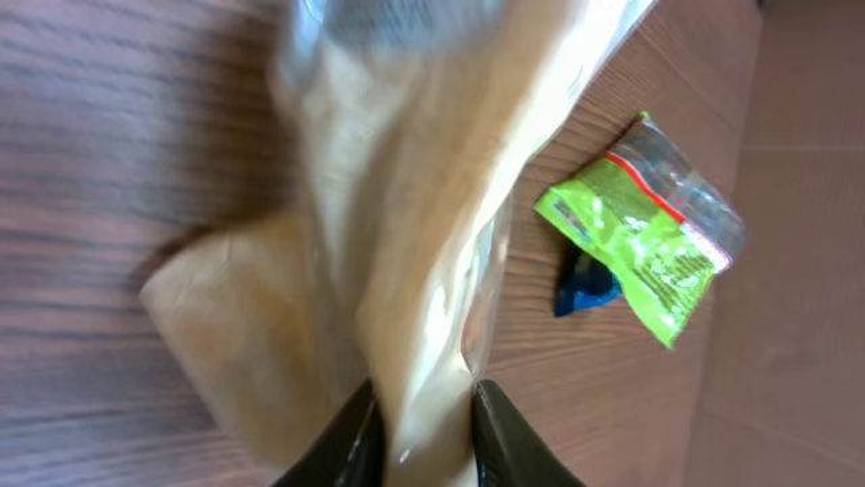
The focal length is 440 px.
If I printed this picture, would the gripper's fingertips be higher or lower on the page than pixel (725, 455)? The gripper's fingertips are higher in the picture.
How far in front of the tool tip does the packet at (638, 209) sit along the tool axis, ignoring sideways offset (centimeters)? 24.5cm along the approach axis.
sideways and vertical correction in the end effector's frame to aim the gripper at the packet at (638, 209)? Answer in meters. Shift 0.159m right and 0.045m down.
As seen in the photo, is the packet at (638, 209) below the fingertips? No.
